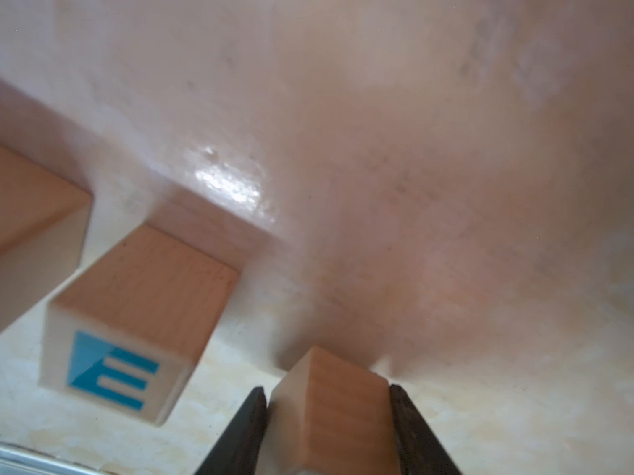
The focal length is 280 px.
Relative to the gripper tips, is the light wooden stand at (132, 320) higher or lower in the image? In the image, the light wooden stand at (132, 320) appears higher than the gripper tips.
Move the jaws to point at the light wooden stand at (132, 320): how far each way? The in-plane displacement between the gripper axis and the light wooden stand at (132, 320) amounts to 4.0 centimetres to the left and 4.9 centimetres up.
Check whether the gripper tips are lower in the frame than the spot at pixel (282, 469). No.
